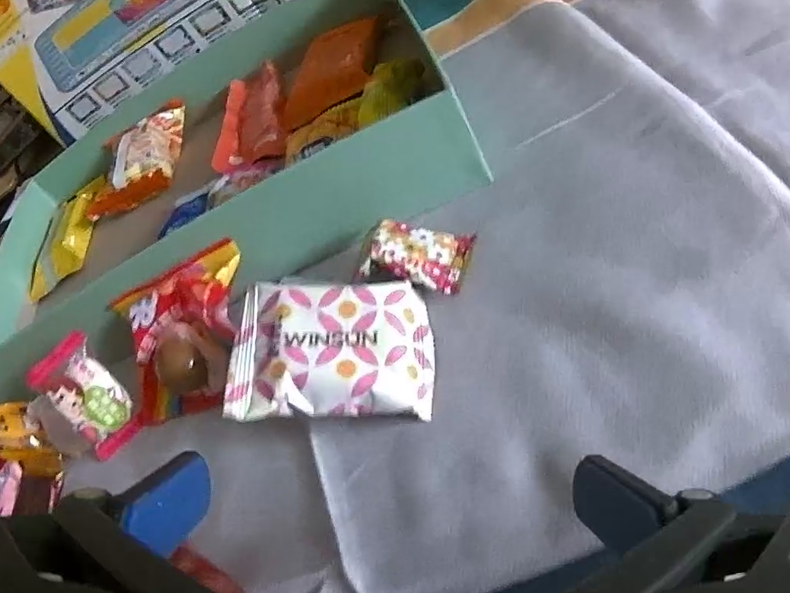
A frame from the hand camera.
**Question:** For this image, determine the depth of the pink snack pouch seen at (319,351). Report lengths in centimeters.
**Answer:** 21.6 cm

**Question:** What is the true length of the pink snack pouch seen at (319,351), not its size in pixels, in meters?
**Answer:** 0.080 m

